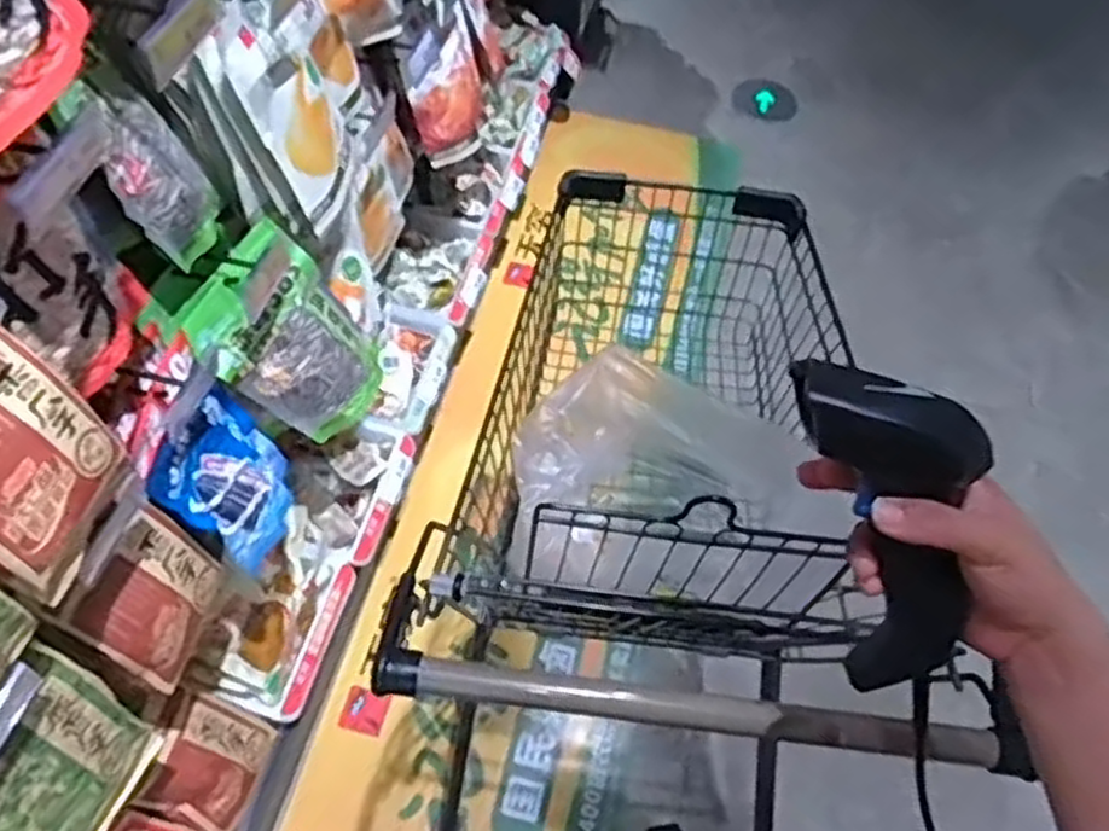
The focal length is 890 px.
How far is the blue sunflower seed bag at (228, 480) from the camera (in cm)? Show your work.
Edges: (164, 442), (285, 536)
Actual span ≈ 17.4 cm
Apparent span = √((285 − 164)² + (536 − 442)²) = 153 px
Distance from the camera = focal length × actual span ÷ apparent span = 890 × 17.4 ÷ 153 = 101.2 cm
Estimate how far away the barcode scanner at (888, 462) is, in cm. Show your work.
Edges: (813, 358), (876, 691)
Actual span ≈ 16.9 cm
Apparent span = √((876 − 813)² + (691 − 358)²) = 339 px
Distance from the camera = focal length × actual span ÷ apparent span = 890 × 16.9 ÷ 339 = 44.4 cm
